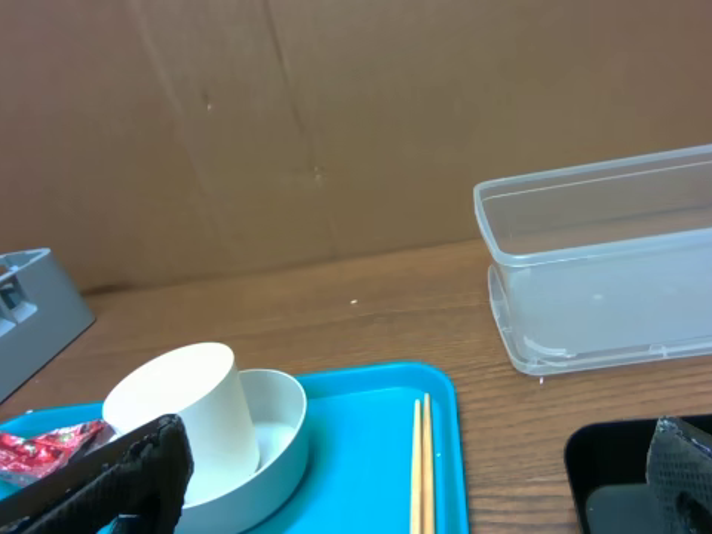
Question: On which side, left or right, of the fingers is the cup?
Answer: I'm going with left.

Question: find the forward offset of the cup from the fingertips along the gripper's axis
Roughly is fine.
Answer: I'd say 16 centimetres.

